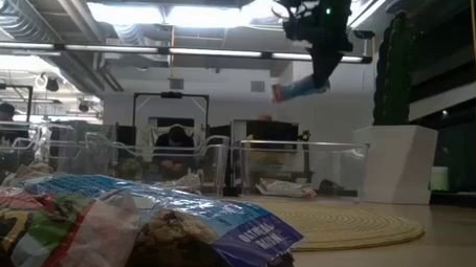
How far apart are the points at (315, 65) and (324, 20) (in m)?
0.079
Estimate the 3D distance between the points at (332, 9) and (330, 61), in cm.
8.7
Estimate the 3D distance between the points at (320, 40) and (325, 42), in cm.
0.9
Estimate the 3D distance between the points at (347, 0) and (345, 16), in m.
0.026
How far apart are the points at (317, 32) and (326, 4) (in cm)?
8.7
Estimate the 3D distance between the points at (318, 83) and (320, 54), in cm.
5.2
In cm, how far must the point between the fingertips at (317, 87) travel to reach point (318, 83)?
1.2
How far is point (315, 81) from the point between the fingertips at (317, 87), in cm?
1.5
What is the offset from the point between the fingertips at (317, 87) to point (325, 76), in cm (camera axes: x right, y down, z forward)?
0.9, -1.6, -2.0
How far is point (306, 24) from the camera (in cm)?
62.7
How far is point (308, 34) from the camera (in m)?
0.563
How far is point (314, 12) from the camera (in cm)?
62.0
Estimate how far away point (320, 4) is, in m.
0.614
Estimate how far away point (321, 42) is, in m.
0.553
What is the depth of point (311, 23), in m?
0.620
